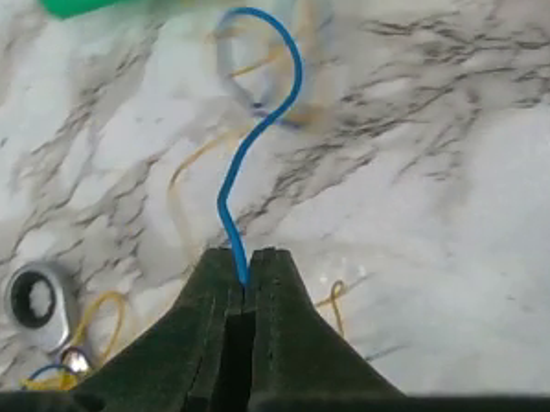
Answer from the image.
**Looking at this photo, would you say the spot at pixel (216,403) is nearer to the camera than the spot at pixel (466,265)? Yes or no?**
Yes.

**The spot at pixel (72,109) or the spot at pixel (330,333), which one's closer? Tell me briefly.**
The closer one is the spot at pixel (330,333).

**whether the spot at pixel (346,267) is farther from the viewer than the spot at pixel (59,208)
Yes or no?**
No.

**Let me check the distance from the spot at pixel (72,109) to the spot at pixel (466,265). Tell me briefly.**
Best guess: 7.5 inches.

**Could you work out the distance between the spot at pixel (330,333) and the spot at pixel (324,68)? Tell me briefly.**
Roughly 8.1 inches.

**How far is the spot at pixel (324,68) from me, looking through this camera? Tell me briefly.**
Estimated at 11.4 inches.

